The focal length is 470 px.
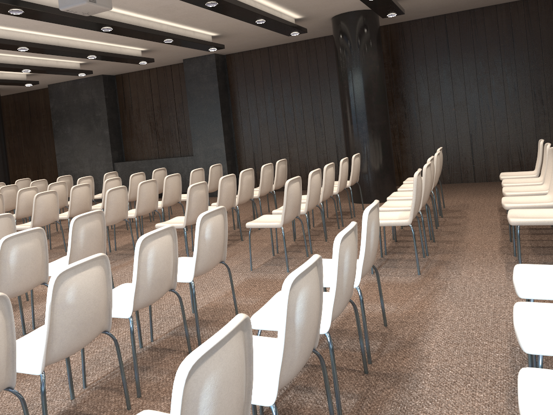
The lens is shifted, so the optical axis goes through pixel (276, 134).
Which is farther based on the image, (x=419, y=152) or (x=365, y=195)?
(x=419, y=152)

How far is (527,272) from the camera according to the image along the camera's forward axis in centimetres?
267

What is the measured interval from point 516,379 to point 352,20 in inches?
240

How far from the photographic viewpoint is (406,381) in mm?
2536

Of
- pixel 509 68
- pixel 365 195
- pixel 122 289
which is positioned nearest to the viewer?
pixel 122 289

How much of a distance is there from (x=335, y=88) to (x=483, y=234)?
5.03 m

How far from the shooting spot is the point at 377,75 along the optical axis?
25.4 ft

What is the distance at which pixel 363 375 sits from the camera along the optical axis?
264cm

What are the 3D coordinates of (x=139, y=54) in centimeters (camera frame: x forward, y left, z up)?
(901, 262, 151)

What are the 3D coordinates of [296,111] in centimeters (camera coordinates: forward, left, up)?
(1008, -42, 50)

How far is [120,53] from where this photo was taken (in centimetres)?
856

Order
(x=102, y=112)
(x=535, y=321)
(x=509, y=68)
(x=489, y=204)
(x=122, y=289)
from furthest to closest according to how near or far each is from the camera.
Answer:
1. (x=102, y=112)
2. (x=509, y=68)
3. (x=489, y=204)
4. (x=122, y=289)
5. (x=535, y=321)

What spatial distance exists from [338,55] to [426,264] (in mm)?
4361

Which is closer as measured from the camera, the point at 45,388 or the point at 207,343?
the point at 207,343

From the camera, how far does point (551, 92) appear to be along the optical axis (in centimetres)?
814

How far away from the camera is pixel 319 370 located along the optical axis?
2.74 metres

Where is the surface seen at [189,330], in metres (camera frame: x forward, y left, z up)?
(3.50, 0.64, -1.45)

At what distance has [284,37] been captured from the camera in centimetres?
931

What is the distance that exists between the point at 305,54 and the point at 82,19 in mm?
5225

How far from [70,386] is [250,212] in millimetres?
5528

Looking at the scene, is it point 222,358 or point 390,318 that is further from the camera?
point 390,318

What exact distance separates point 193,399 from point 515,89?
28.1 ft

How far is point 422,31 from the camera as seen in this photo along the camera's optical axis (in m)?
8.95
